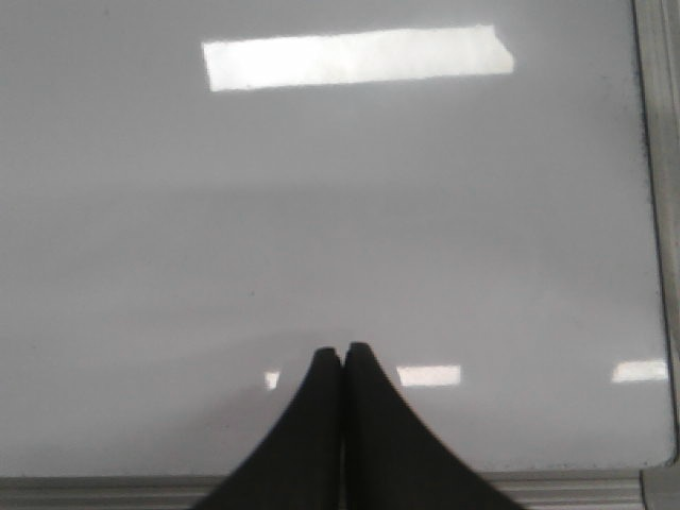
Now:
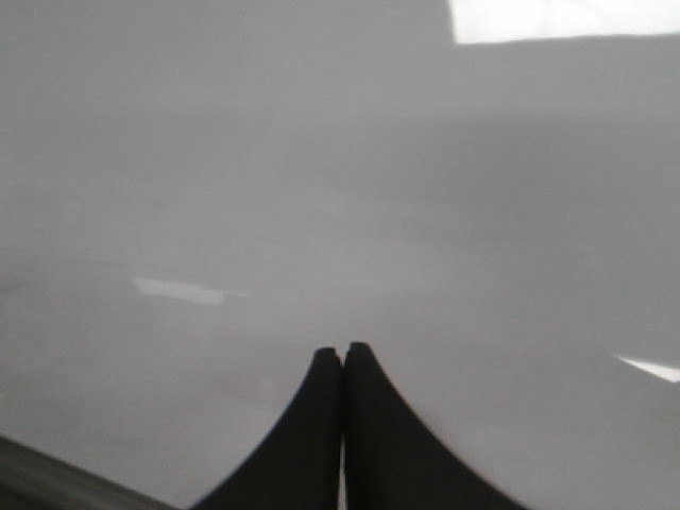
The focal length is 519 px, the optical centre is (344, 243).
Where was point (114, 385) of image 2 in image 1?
out of view
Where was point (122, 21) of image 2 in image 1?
out of view
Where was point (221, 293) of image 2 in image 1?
out of view
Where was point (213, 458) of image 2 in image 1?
out of view
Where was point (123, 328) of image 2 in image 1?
out of view
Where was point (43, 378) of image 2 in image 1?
out of view
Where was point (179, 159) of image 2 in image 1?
out of view
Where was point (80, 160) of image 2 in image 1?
out of view
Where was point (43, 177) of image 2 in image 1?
out of view
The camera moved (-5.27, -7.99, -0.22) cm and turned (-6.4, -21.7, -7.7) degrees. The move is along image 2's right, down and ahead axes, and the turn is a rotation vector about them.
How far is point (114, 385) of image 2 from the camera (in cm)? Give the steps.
Same point in image 1: out of view, so can't triangulate
Depth by eye ≈ 22.2 cm
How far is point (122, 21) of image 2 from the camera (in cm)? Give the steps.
Same point in image 1: out of view, so can't triangulate
Depth by eye ≈ 21.9 cm
